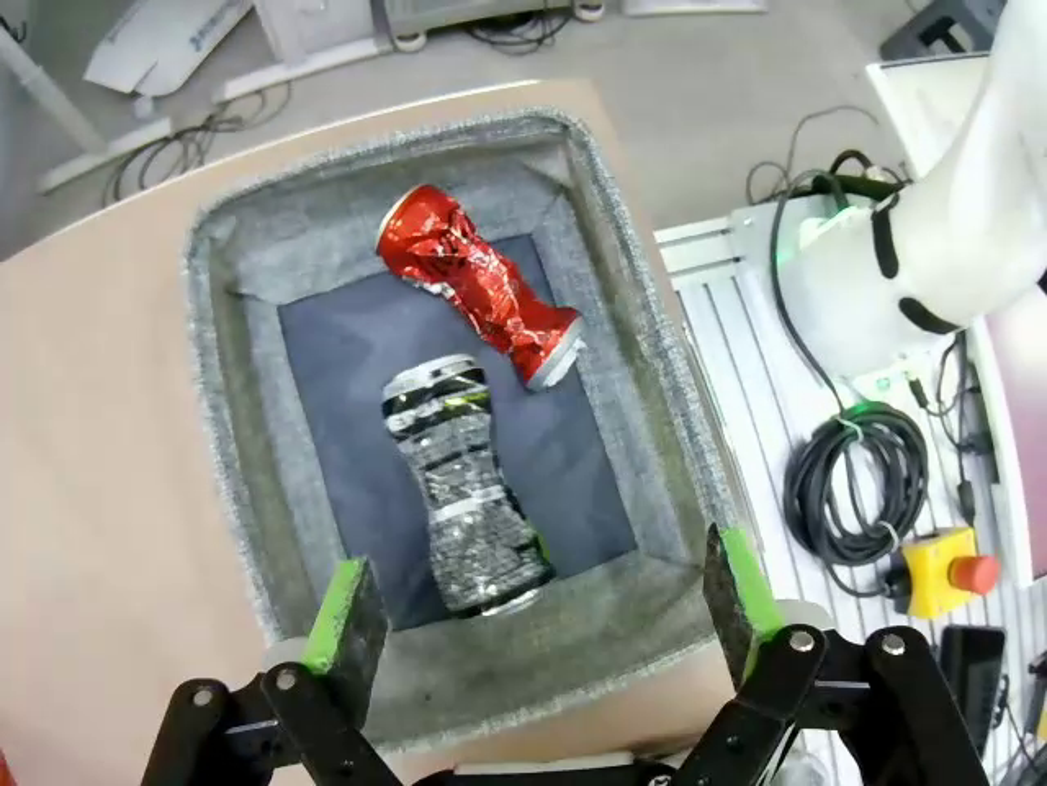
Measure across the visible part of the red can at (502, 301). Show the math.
Actual size ≈ 12.7 cm
Opposite edges: (391, 210), (573, 359)
Size in the image = √((573 − 391)² + (359 − 210)²) = 235 px
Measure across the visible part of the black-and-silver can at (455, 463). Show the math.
Actual size ≈ 12.3 cm
Opposite edges: (421, 364), (503, 603)
Size in the image = √((503 − 421)² + (603 − 364)²) = 253 px
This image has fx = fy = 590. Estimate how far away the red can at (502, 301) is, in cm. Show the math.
Distance from the camera = focal length × actual size / size in the image = 590 × 12.7 / 235 = 31.9 cm
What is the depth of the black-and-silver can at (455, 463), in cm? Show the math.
Distance from the camera = focal length × actual size / size in the image = 590 × 12.3 / 253 = 28.7 cm
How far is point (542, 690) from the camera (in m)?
0.260
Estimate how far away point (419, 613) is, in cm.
31.8
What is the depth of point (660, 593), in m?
0.318
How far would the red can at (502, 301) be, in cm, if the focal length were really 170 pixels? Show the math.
Distance from the camera = focal length × actual size / size in the image = 170 × 12.7 / 235 = 9.2 cm
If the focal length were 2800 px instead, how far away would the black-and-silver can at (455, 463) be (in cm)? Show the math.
Distance from the camera = focal length × actual size / size in the image = 2800 × 12.3 / 253 = 136.1 cm
